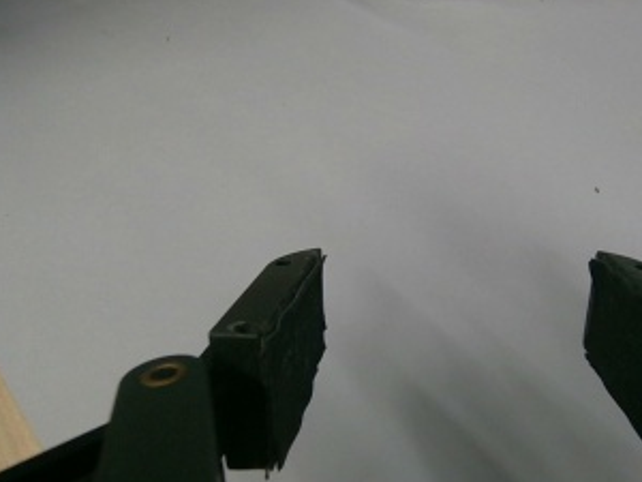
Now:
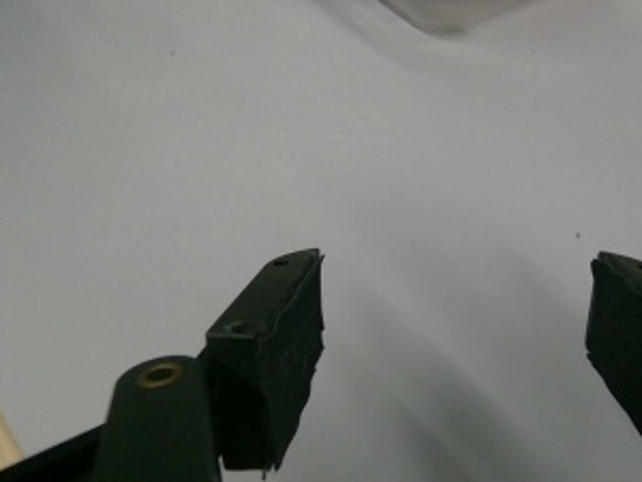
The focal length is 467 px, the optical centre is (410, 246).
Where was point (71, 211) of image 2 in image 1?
[80, 207]
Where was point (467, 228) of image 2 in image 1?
[477, 208]
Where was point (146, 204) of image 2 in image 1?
[152, 197]
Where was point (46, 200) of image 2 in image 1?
[56, 197]
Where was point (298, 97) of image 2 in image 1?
[301, 79]
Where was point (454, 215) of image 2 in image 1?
[463, 195]
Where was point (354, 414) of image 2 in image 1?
[362, 405]
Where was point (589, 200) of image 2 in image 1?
[607, 173]
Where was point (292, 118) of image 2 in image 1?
[295, 102]
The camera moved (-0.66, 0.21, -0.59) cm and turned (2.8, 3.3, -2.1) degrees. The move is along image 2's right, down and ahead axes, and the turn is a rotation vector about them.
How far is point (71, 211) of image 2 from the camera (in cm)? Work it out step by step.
In image 1: (80, 207)
Lens distortion: small
With the camera's turn undone = (80, 207) rotated by (-2.8, -3.3, 2.1) degrees = (41, 216)
Disparity in x = 41 − 71 = -30 px
Pixels from centre = 41 − 410 = -369 px
Depth = (focal length × move right − pixels from centre × move ahead) / disparity = (467 × (-0.66) − (-369) × (-0.59)) / (-30) = (-308.22 − 217.71) / (-30) = -525.93 / (-30) = 17.5 cm
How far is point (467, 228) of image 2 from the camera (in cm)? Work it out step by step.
In image 1: (477, 208)
Lens distortion: small
With the camera's turn undone = (477, 208) rotated by (-2.8, -3.3, 2.1) degrees = (451, 233)
Disparity in x = 451 − 467 = -16 px
Pixels from centre = 451 − 410 = 41 px
Depth = (focal length × move right − pixels from centre × move ahead) / disparity = (467 × (-0.66) − 41 × (-0.59)) / (-16) = (-308.22 − (-24.19)) / (-16) = -284.03 / (-16) = 17.8 cm
